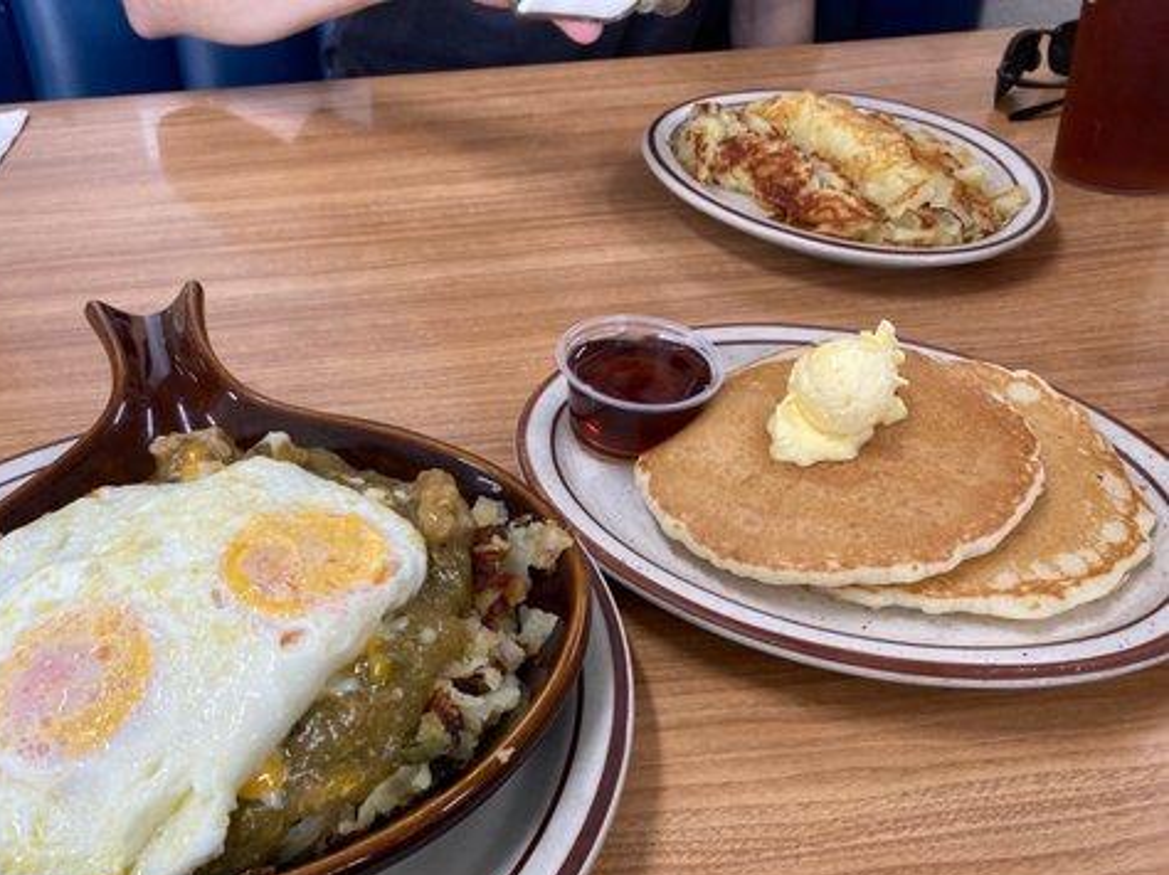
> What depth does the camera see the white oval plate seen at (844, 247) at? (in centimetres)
Around 84.6 cm.
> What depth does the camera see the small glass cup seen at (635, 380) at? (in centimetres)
Around 72.6 cm.
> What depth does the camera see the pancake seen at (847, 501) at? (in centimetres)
Around 64.9 cm.
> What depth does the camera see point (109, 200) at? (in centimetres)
Around 94.3 cm.
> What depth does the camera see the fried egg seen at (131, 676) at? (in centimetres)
Around 53.3 cm.
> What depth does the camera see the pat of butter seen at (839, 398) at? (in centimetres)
Around 65.5 cm.
